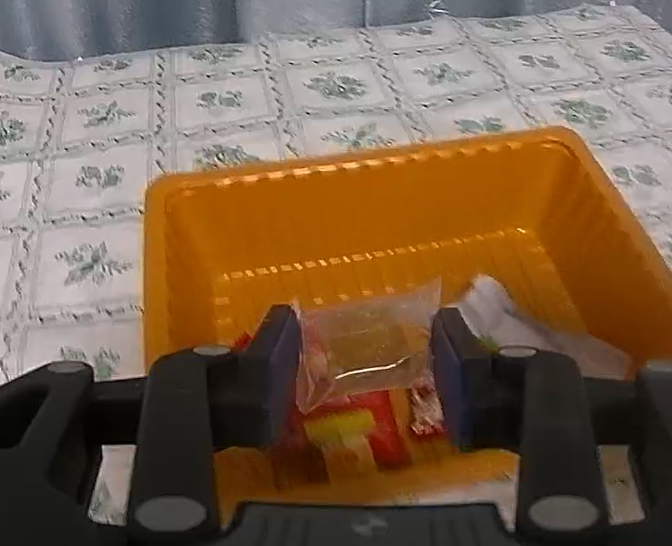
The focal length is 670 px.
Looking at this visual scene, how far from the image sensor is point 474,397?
103 millimetres

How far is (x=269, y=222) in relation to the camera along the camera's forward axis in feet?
1.330

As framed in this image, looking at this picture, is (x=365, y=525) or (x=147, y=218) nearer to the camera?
(x=365, y=525)

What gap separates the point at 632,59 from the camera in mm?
599

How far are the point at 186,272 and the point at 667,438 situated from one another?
32.1 centimetres

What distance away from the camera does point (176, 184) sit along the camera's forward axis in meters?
0.383

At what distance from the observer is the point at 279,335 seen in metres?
0.126

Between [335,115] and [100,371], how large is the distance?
0.284 m

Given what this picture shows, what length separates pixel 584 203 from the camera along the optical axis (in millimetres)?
393

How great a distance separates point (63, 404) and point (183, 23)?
2.178ft

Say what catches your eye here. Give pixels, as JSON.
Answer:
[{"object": "clear snack packet", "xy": [372, 342]}]

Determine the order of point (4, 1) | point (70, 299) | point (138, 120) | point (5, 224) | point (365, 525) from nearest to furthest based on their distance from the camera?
1. point (365, 525)
2. point (70, 299)
3. point (5, 224)
4. point (138, 120)
5. point (4, 1)

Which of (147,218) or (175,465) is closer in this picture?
(175,465)

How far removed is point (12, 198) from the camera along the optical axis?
46.7cm

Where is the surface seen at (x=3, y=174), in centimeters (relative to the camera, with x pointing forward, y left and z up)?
(48.2, 26.4, 6.9)

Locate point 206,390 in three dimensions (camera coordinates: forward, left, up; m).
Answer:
(0.093, 0.018, -0.017)

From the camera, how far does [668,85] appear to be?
56.6 centimetres

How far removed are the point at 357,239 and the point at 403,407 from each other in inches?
5.24
